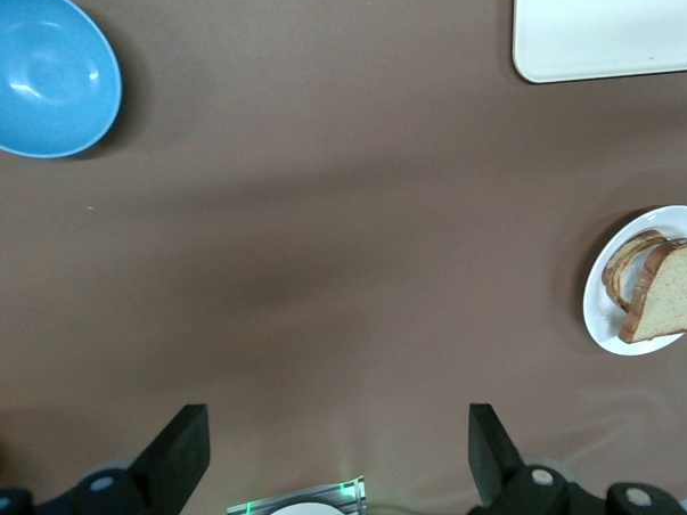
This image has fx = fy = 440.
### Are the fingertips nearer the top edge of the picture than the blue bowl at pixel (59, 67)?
No.

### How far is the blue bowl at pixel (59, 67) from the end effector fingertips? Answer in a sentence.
Measured at the fingertips, my distance to the blue bowl is 40.5 cm.

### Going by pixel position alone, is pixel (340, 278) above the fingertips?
Yes.

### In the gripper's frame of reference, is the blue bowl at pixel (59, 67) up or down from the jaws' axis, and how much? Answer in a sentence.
In the end effector's frame, the vertical correction needed to align with the blue bowl at pixel (59, 67) is 19.9 cm up.

